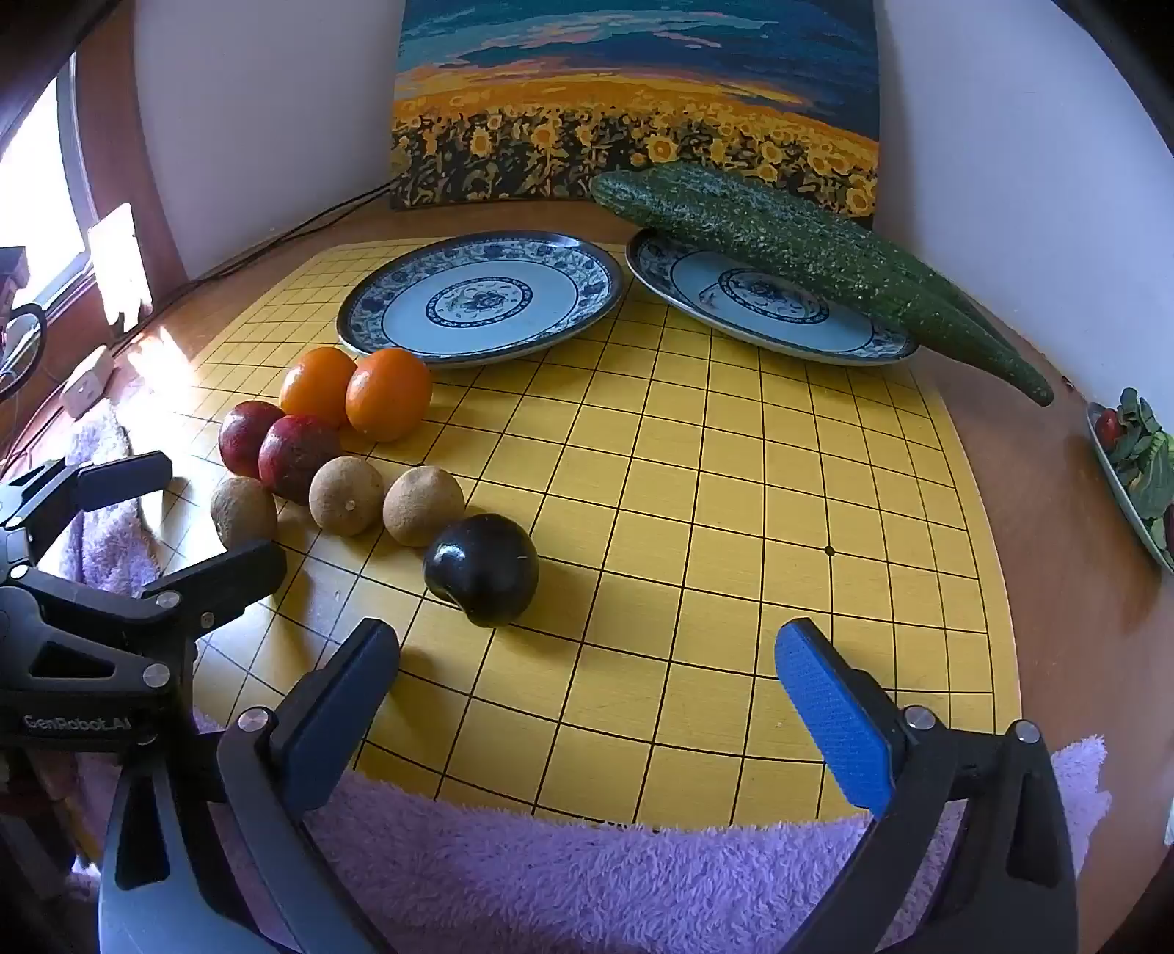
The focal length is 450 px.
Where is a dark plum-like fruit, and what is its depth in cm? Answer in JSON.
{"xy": [483, 564], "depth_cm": 10.2}
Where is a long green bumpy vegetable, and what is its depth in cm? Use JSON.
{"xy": [776, 240], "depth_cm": 19.0}
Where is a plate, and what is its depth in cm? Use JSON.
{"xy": [486, 296], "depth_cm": 22.0}
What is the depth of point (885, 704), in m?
0.063
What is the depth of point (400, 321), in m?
0.207
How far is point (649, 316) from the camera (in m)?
0.214
